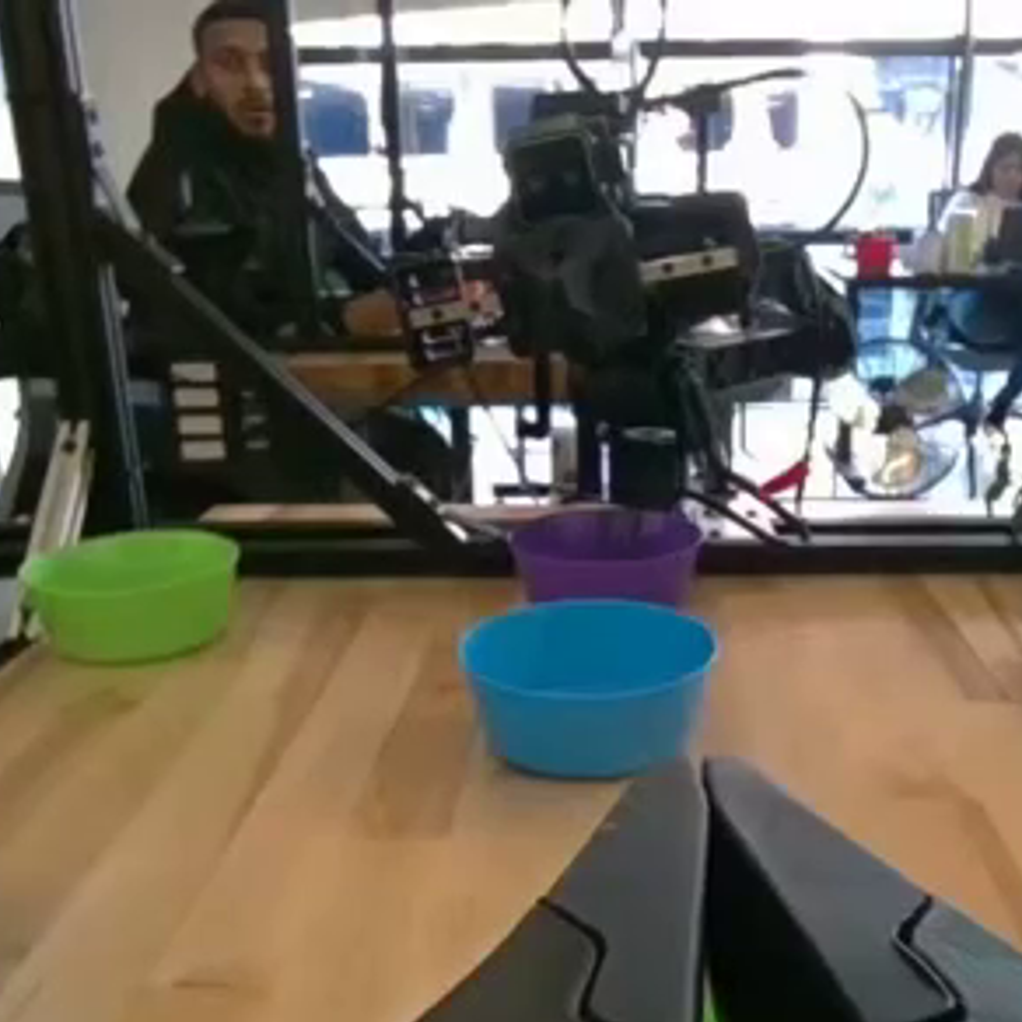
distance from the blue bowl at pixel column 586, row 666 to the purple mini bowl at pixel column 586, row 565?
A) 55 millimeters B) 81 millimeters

B

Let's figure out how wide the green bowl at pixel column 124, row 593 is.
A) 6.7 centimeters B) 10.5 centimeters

B

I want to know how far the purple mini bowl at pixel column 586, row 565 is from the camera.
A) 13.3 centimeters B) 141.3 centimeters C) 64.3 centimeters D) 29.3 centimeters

C

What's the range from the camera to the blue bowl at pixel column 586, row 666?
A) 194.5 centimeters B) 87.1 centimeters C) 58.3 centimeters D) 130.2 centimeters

C

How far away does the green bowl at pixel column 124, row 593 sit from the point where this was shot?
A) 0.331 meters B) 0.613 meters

B

